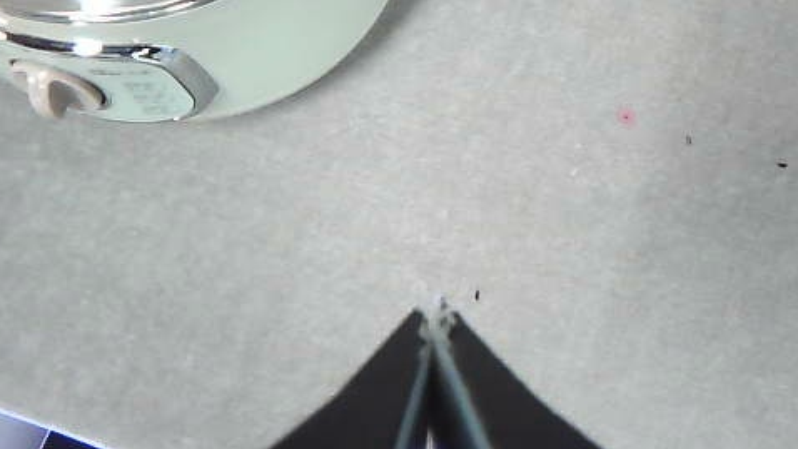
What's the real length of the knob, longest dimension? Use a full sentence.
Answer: The real-world length of the knob comes to approximately 4.3 cm.
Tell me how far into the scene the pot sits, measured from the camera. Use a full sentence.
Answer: The pot has a depth from the camera of 30.5 cm.
